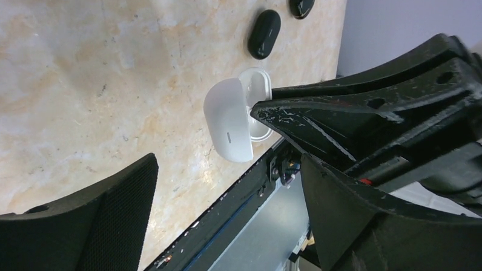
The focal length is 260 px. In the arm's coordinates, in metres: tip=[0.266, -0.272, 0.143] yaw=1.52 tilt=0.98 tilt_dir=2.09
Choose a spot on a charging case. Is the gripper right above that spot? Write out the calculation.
Charging case: at (237, 93)
Going straight down, the gripper lands at: (111, 112)
Gap right in the image ≈ 0.022 m
Gap up in the image ≈ 0.032 m
Image right, in the arm's axes = (cos(yaw), sin(yaw)) = (cos(1.52), sin(1.52)) = (0.051, 0.999)
Image up, in the arm's axes = (-sin(yaw), cos(yaw)) = (-0.999, 0.051)
Move = gap right * image right + gap up * image up = 0.022 * (0.051, 0.999) + 0.032 * (-0.999, 0.051) = (-0.031, 0.024) m
New position = tip + move = (0.266, -0.272) + (-0.031, 0.024) = (0.235, -0.248) m
Length of the move = sqrt((-0.031)^2 + 0.024^2) = 0.039 m
Lined up (within 0.02 m)? 0.039 >= 0.02, so no
